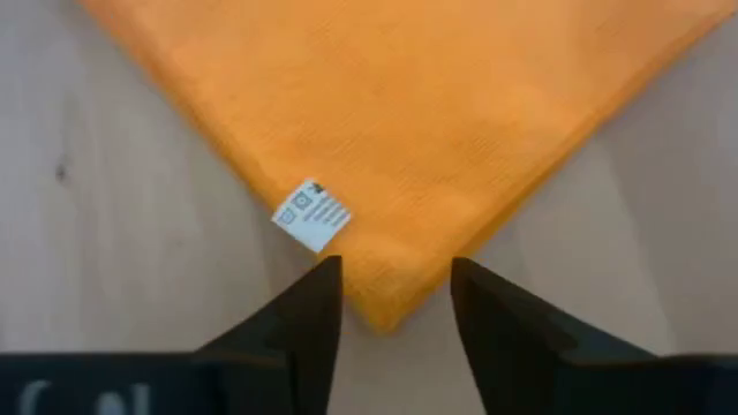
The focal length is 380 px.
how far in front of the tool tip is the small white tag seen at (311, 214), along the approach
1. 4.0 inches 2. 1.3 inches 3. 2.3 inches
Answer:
2
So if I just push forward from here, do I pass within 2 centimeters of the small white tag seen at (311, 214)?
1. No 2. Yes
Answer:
1
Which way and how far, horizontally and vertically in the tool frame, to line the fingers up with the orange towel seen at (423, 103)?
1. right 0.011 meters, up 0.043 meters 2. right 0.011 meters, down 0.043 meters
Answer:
1
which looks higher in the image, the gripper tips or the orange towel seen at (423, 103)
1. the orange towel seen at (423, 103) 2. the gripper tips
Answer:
1
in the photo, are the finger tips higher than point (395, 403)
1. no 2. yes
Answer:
2
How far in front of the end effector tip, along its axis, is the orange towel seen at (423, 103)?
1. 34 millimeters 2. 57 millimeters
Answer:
2
